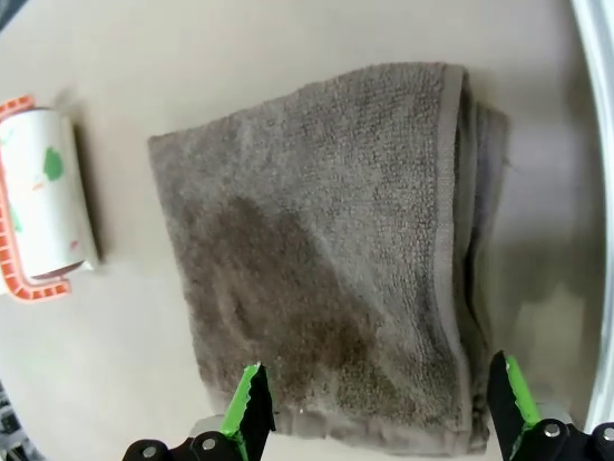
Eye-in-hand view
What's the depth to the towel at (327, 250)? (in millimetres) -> Depth: 158 mm.
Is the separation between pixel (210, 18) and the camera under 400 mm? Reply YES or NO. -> YES
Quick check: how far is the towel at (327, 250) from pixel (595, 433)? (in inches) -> It's about 4.5 in.
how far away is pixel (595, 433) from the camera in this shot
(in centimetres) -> Somewhere near 7.4 cm.
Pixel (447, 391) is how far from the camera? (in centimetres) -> Roughly 13.5 cm.
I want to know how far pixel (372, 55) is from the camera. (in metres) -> Depth: 0.150 m.
